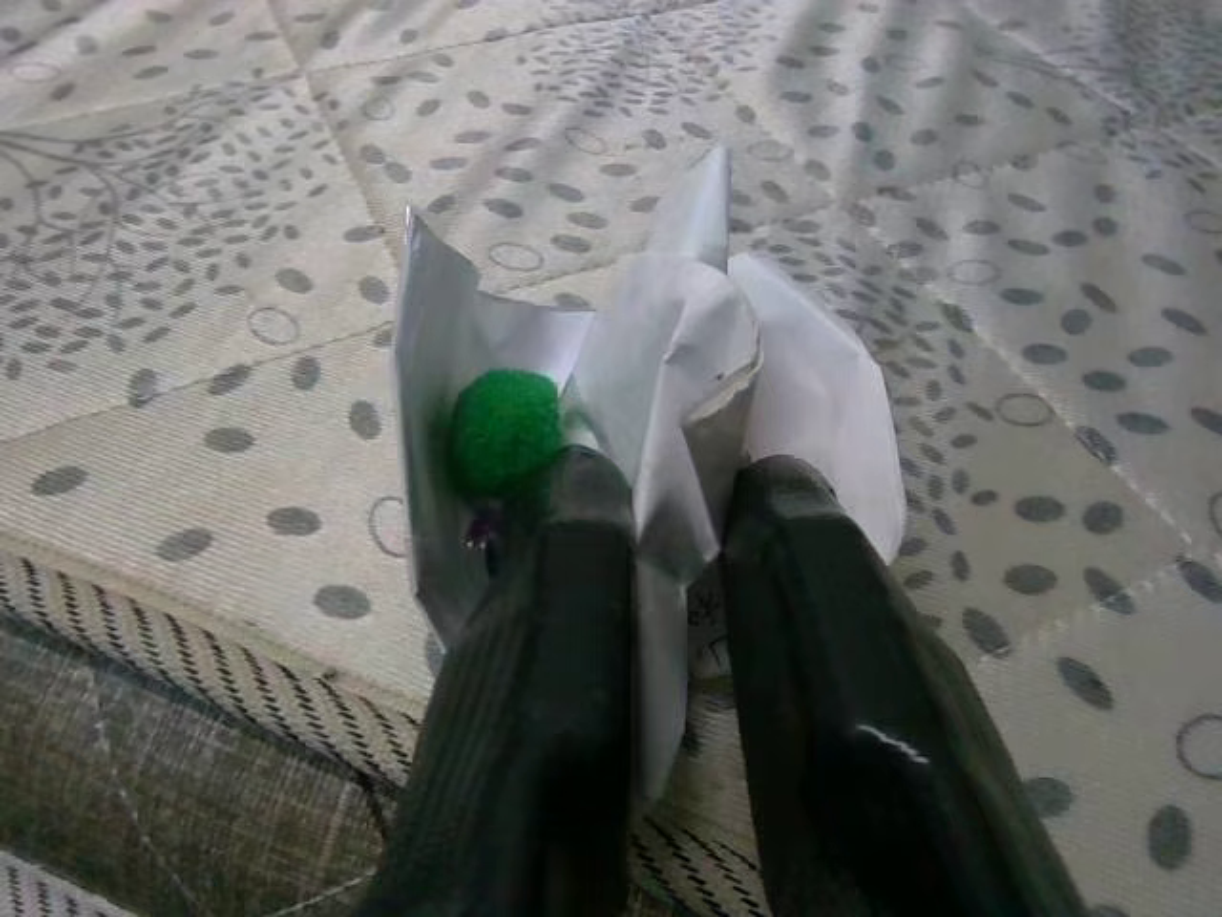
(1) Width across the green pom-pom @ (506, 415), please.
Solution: 0.6 inches
